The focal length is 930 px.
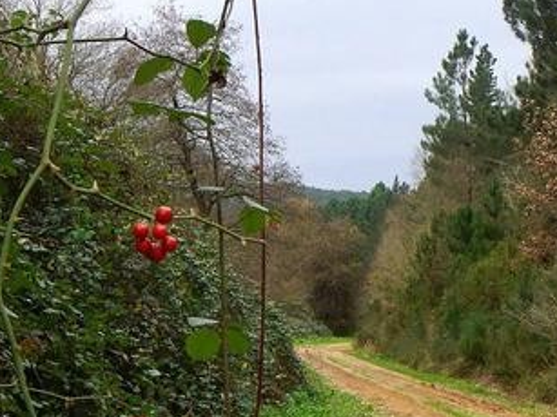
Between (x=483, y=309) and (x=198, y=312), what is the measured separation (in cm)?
1823

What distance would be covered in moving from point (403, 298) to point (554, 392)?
1589 centimetres

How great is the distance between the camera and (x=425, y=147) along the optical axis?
44.7m

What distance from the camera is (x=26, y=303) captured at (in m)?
4.72

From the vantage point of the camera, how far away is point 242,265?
1435cm

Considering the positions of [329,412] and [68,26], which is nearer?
[68,26]

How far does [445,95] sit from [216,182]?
145ft

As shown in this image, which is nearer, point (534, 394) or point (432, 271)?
point (534, 394)

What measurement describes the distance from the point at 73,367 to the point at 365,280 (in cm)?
4367

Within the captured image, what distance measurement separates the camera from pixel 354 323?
167 feet

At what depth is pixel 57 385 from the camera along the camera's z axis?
4.42 m

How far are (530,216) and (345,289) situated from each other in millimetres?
28602

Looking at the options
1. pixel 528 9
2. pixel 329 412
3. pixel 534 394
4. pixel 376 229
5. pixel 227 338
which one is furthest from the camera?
pixel 376 229

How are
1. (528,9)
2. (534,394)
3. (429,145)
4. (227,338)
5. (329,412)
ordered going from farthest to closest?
1. (429,145)
2. (528,9)
3. (534,394)
4. (329,412)
5. (227,338)

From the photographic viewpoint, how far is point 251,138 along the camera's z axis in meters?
21.5

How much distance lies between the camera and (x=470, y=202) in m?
36.7

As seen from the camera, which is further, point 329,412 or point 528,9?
point 528,9

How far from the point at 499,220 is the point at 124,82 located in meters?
14.7

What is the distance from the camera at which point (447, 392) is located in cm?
1938

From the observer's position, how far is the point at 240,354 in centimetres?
141

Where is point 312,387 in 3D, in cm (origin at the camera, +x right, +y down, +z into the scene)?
(68, 348, 1802)

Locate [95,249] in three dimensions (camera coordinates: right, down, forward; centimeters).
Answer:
(-129, 29, 664)

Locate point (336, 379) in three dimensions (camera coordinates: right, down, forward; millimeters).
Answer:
(1414, 4145, 22360)
